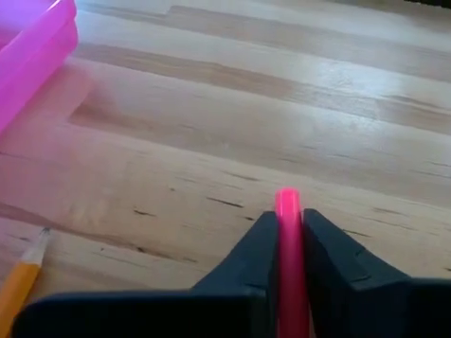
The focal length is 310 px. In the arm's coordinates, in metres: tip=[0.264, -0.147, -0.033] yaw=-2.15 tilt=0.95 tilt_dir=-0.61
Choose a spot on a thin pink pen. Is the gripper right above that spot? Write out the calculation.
Thin pink pen: at (287, 222)
Spot straight below the gripper: (285, 224)
Offset right in the picture: about -0.001 m
Offset up in the picture: about -0.006 m
Picture right, in the arm's axes = (cos(yaw), sin(yaw)) = (cos(-2.15), sin(-2.15)) = (-0.547, -0.837)
Picture up, in the arm's axes = (-sin(yaw), cos(yaw)) = (0.837, -0.547)
Move = offset right * picture right + offset up * picture up = -0.001 * (-0.547, -0.837) + (-0.006) * (0.837, -0.547) = (-0.004, 0.004) m
Target = tip + move = (0.264, -0.147) + (-0.004, 0.004) = (0.260, -0.143) m
Distance to move = sqrt((-0.004)^2 + 0.004^2) = 0.006 m
Lined up (within 0.02 m)? 0.006 < 0.02, so yes
